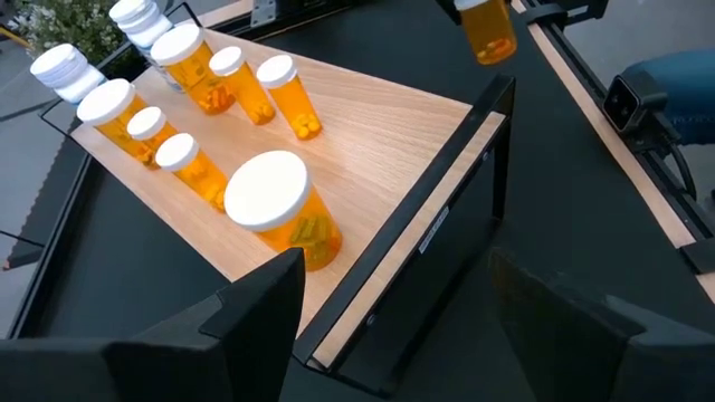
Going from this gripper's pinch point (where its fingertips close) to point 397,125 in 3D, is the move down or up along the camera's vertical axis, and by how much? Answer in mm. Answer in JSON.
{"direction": "up", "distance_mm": 78}

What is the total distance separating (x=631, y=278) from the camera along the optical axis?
1.003ft

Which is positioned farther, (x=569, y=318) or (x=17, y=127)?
(x=17, y=127)

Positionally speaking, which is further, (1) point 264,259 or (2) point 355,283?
(1) point 264,259

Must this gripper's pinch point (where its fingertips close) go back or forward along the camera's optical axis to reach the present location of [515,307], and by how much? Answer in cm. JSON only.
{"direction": "back", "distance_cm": 2.1}

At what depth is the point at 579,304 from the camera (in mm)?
69

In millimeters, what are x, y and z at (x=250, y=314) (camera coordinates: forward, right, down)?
(69, -21, 21)

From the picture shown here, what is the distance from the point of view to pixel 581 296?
72 mm

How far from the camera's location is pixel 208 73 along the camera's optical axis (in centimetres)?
31.4

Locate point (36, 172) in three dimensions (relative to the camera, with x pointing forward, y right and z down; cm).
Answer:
(225.6, -204.6, -20.2)

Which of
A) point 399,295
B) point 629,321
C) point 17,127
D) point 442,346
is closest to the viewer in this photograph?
point 629,321

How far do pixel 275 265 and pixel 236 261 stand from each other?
163 mm

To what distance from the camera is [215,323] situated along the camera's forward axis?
0.207 ft

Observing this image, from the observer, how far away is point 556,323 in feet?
0.240

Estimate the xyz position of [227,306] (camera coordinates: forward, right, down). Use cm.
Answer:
(7.0, -2.6, 2.0)

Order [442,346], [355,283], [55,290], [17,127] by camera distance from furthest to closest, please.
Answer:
[17,127] > [55,290] > [442,346] > [355,283]

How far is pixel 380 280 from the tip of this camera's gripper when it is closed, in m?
0.101

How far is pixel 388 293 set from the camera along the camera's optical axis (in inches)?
8.37

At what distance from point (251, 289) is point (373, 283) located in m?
0.135

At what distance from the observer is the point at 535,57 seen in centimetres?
47.6

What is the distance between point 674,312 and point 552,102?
0.254 metres

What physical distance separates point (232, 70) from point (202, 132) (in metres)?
0.087

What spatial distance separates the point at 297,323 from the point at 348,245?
12.8 centimetres

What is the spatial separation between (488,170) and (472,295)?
14.4cm

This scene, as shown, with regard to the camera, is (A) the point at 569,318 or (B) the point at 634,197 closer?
(A) the point at 569,318

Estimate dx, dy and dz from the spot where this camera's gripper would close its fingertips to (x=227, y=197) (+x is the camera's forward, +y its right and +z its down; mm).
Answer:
(74, -78, -23)

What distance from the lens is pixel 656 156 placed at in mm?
354
